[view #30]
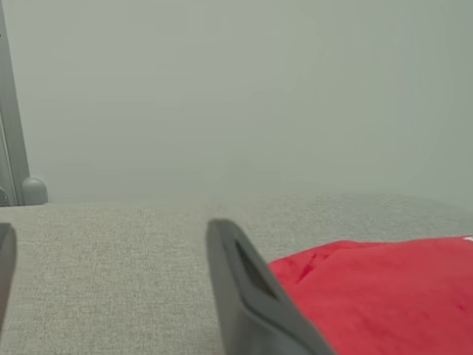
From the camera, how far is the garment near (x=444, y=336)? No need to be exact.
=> 22 cm
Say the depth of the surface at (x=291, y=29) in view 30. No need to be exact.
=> 70 cm
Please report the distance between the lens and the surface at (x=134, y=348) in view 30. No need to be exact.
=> 27 cm
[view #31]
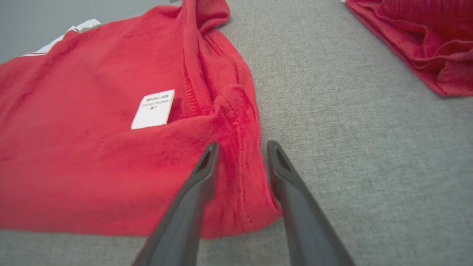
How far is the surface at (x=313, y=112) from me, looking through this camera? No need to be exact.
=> 11 cm
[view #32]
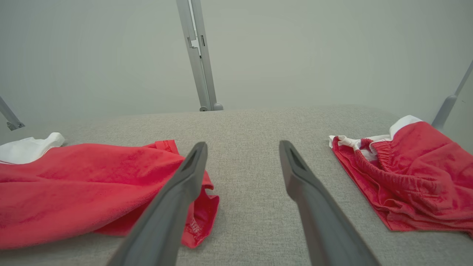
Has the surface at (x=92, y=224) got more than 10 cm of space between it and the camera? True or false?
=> true
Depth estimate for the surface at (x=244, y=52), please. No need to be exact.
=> 65 cm
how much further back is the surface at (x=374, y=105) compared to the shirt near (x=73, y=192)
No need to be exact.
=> 52 cm
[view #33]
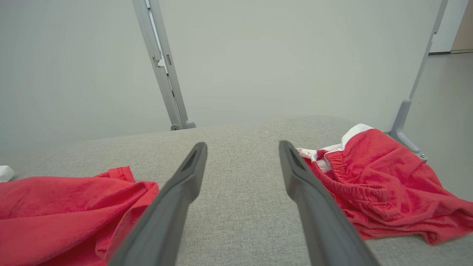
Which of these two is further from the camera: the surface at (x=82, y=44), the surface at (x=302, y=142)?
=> the surface at (x=82, y=44)
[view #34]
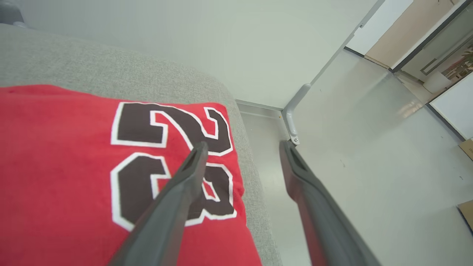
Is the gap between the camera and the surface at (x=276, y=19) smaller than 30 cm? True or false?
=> false
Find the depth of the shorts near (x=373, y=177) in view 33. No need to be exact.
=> 20 cm
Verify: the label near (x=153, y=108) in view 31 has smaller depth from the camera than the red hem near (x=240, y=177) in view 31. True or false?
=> false
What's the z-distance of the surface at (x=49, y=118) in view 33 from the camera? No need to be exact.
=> 71 cm
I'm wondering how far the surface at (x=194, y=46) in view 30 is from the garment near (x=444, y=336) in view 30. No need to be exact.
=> 54 cm
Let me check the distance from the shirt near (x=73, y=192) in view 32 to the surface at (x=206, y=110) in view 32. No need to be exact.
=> 60 cm
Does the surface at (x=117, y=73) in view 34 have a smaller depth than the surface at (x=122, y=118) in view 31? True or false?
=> false
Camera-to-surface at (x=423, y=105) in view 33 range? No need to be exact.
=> 79 cm
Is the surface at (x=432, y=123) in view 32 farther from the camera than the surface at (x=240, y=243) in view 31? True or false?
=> true
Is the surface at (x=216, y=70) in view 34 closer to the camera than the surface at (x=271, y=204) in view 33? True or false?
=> false
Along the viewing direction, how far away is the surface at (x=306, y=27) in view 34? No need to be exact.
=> 59 cm
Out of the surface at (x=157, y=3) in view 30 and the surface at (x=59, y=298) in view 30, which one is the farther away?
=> the surface at (x=157, y=3) in view 30
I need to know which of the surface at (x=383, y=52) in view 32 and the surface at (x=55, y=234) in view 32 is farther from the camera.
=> the surface at (x=383, y=52) in view 32
